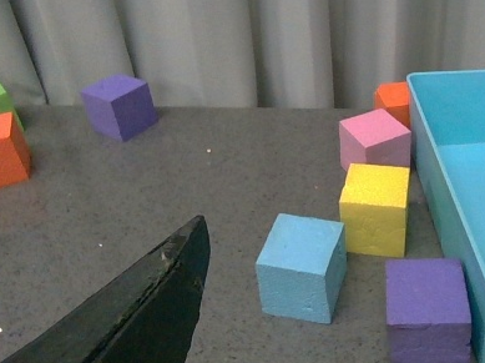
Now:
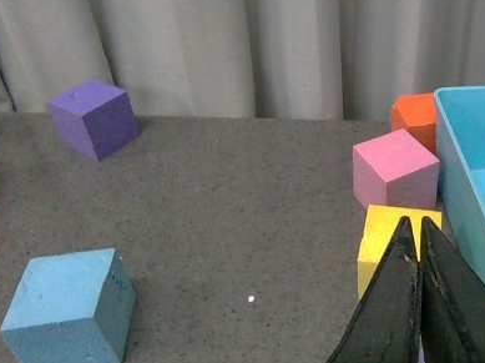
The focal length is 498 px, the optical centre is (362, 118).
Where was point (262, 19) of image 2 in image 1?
[263, 20]
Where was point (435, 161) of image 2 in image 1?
[407, 132]
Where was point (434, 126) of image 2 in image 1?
[408, 106]
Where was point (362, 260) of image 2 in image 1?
[343, 201]
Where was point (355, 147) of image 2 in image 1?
[341, 122]
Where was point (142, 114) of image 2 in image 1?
[159, 105]
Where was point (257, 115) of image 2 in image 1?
[259, 105]
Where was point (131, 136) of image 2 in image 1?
[150, 122]
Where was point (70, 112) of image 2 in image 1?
[100, 99]
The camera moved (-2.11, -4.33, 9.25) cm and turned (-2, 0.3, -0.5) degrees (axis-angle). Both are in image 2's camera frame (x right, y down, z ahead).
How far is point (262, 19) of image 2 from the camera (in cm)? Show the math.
Match in image 1: (263, 20)
Lens distortion: small
Corrected for the turn = (263, 20) rotated by (2, -0.3, 0.5) degrees = (260, 1)
Shift in y = 1 - 19 = -18 px
Pixels from centre = 1 - 118 = -117 px
Depth = (focal length * move down - pixels from centre * move ahead) / shift = (498 * (-4.33) - (-117) * 9.25) / (-18) = (-2156.34 - (-1082.25)) / (-18) = -1074.09 / (-18) = 59.7 cm
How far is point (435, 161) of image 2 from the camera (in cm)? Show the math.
Match in image 1: (407, 132)
Lens distortion: small
Corrected for the turn = (407, 132) rotated by (2, -0.3, 0.5) degrees = (404, 115)
Shift in y = 115 - 161 = -46 px
Pixels from centre = 115 - 118 = -3 px
Depth = (focal length * move down - pixels from centre * move ahead) / shift = (498 * (-4.33) - (-3) * 9.25) / (-46) = (-2156.34 - (-27.75)) / (-46) = -2128.59 / (-46) = 46.3 cm
